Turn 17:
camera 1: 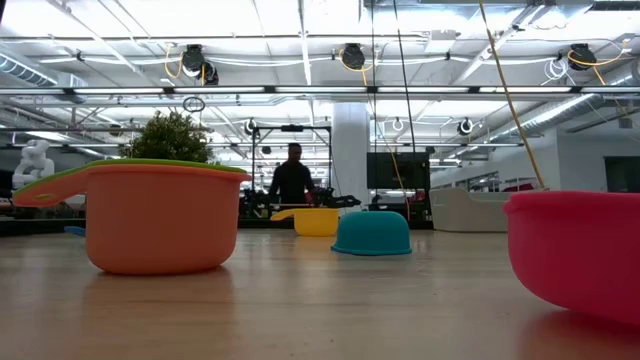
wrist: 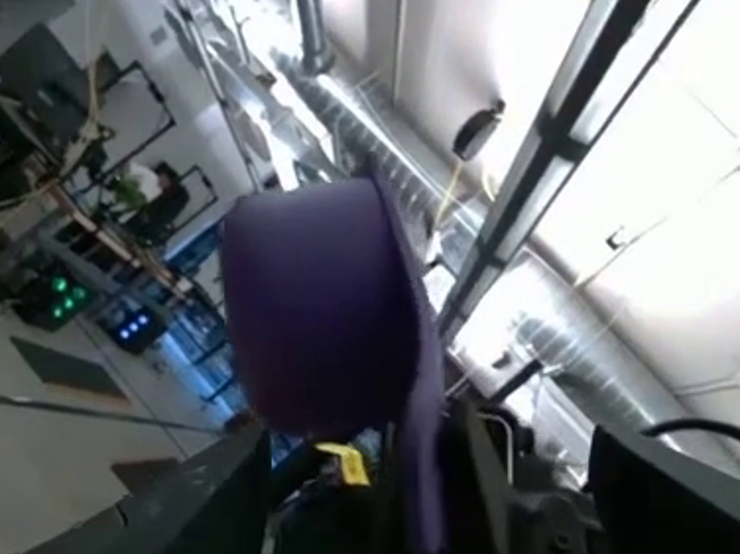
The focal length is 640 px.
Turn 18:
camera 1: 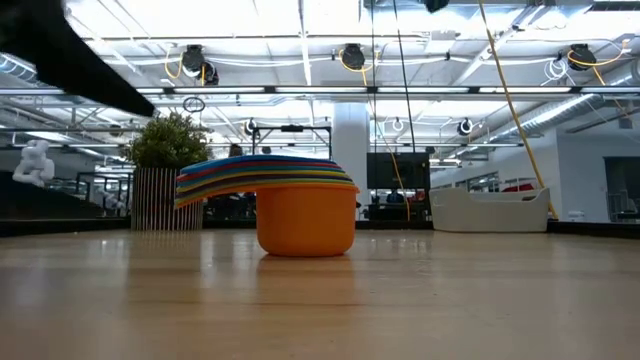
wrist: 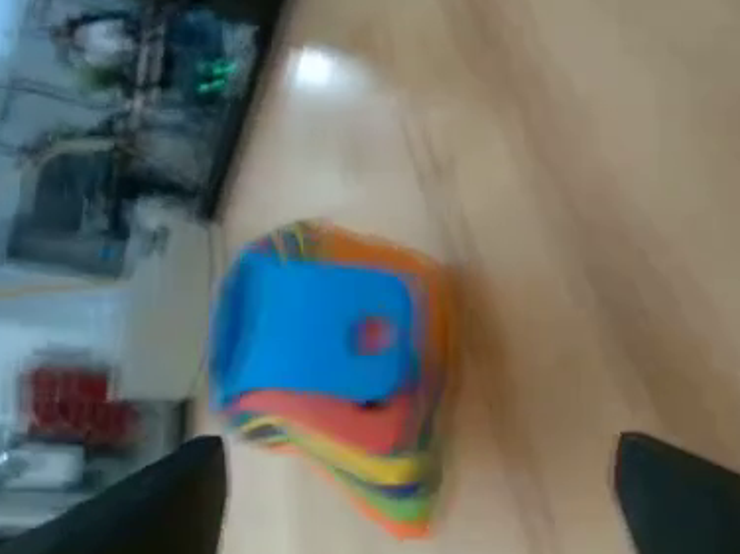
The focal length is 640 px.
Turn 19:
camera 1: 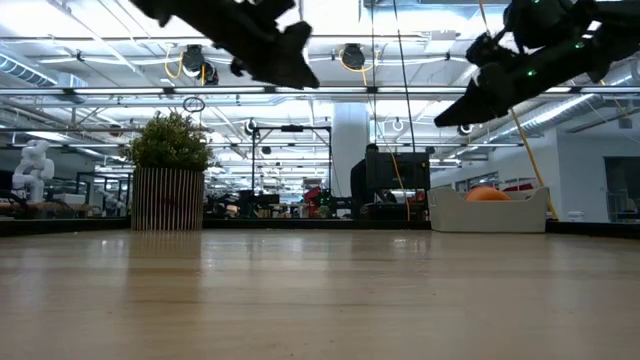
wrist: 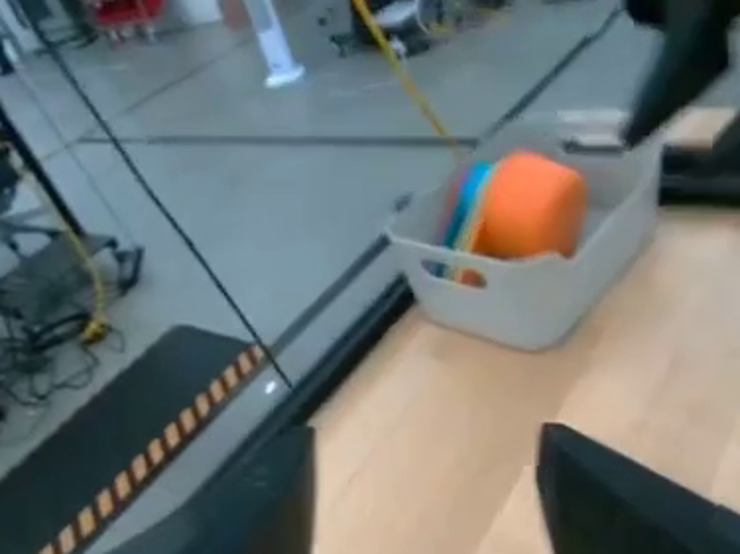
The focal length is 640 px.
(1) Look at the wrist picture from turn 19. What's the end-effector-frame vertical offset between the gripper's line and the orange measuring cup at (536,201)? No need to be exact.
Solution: Up: 5 mm.
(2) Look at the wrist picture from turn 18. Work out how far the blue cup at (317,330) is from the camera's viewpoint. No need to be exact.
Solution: About 182 mm.
